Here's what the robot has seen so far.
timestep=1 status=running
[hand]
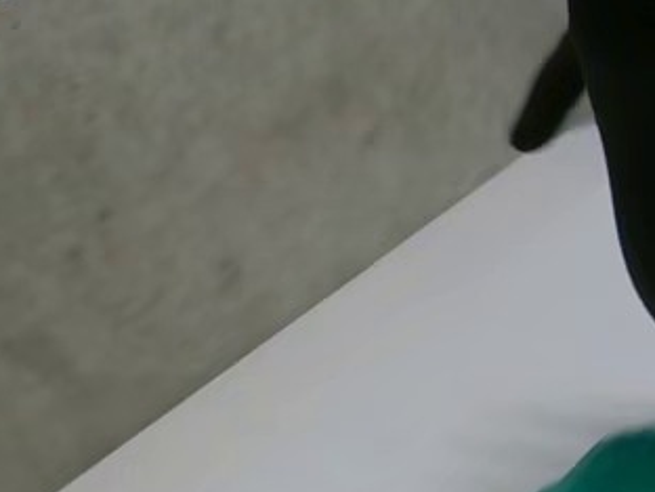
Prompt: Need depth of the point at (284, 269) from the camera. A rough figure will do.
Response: 75 cm

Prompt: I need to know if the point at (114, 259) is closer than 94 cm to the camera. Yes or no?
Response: yes

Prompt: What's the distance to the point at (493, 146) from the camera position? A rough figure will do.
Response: 91 cm

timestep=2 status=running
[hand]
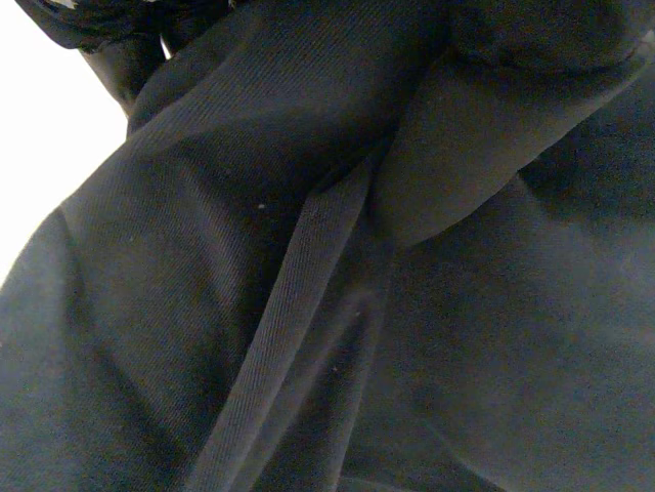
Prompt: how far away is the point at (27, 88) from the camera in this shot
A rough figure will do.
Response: 52 cm

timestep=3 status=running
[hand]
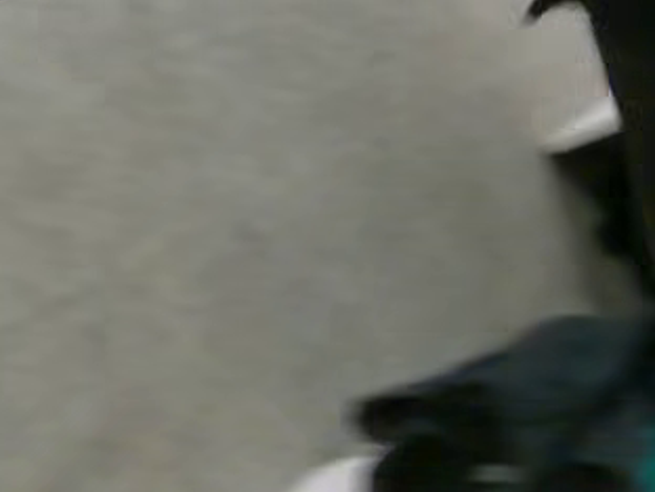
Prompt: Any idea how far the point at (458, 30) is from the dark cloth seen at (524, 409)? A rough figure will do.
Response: 118 cm

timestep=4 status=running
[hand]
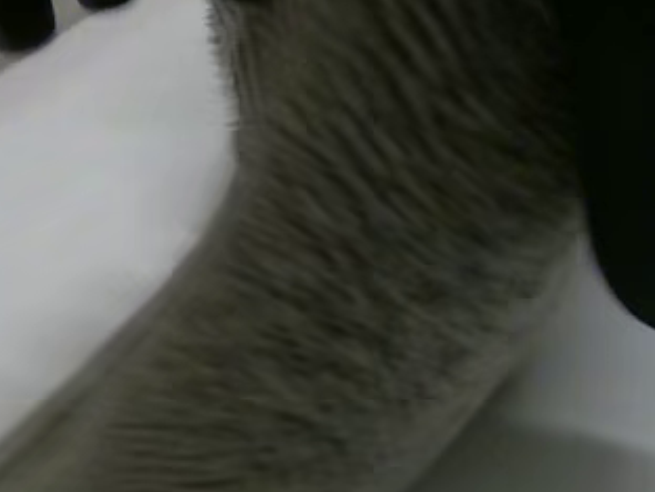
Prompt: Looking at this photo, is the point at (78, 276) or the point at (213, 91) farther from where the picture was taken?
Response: the point at (213, 91)

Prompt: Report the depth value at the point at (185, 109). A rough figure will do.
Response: 36 cm

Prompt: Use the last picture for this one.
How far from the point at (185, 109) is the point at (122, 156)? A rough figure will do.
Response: 4 cm

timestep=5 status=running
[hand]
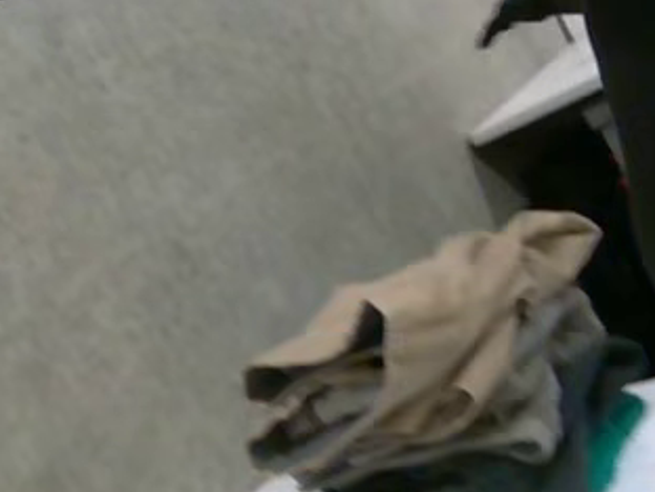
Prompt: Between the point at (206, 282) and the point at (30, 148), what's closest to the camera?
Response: the point at (30, 148)

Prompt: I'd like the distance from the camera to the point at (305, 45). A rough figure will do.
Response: 137 cm

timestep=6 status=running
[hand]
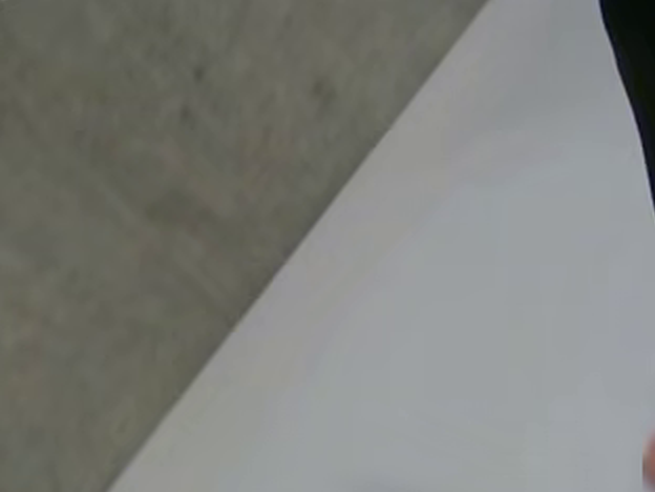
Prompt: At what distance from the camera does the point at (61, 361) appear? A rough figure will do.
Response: 63 cm

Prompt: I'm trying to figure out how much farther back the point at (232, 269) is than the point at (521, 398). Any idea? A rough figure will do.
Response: 35 cm

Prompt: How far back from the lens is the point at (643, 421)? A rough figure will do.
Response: 31 cm

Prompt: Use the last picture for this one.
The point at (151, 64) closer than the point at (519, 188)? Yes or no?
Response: no

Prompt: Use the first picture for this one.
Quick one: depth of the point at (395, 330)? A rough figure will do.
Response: 61 cm

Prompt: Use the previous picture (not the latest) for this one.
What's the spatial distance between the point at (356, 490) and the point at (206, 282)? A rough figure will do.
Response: 44 cm

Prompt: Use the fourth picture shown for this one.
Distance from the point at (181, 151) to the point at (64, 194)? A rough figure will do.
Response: 6 cm

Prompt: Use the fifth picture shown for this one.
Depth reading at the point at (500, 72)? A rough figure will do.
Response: 208 cm

